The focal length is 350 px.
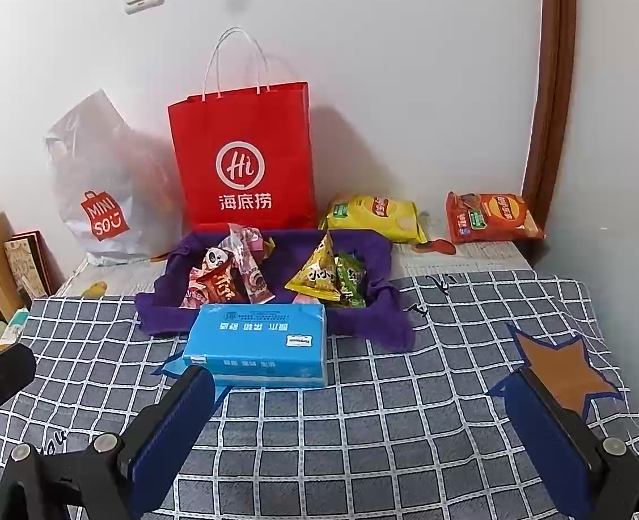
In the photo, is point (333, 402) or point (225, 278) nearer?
point (333, 402)

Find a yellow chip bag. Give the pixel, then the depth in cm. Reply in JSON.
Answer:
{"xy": [376, 217], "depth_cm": 61.2}

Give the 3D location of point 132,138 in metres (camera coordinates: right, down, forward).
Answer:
(-0.335, -0.214, 0.530)

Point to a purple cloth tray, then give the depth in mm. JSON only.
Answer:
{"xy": [172, 305], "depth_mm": 475}

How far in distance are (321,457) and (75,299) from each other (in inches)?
19.04

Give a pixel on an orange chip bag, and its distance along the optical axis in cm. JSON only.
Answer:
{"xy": [492, 217], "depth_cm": 60.1}

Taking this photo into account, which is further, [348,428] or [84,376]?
[84,376]

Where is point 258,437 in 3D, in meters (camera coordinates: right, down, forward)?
(-0.066, 0.177, 0.318)

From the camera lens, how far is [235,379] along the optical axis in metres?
0.365

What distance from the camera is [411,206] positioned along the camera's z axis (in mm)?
646

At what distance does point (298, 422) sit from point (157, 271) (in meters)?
0.393

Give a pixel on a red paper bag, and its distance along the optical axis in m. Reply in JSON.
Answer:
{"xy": [246, 157], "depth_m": 0.537}

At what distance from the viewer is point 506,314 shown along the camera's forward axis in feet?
1.429

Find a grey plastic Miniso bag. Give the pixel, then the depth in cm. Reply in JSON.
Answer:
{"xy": [98, 191], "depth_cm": 51.1}

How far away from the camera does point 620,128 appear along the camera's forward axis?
37.0 centimetres

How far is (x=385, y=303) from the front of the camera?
42.6 centimetres

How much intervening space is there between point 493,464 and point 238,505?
0.243 meters

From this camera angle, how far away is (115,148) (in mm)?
487

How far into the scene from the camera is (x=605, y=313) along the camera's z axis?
1.455 feet

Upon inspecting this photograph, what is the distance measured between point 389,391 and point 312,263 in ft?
0.609

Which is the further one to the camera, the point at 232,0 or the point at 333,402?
the point at 232,0

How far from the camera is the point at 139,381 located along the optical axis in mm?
380

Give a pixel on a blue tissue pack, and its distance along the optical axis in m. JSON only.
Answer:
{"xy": [257, 344], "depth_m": 0.353}
